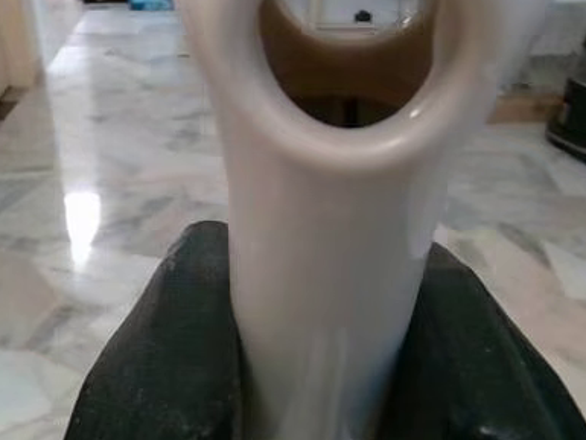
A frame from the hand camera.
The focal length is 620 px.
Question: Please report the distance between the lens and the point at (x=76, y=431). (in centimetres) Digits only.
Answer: 6.3

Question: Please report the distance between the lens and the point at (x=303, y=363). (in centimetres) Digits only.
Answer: 6.7

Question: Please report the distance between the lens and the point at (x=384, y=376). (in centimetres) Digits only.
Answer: 7.3

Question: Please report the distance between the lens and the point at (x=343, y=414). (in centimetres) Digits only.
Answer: 7.4

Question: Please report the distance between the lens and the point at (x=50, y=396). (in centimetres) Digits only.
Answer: 108.3

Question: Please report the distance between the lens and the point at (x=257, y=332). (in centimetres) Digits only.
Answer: 6.7

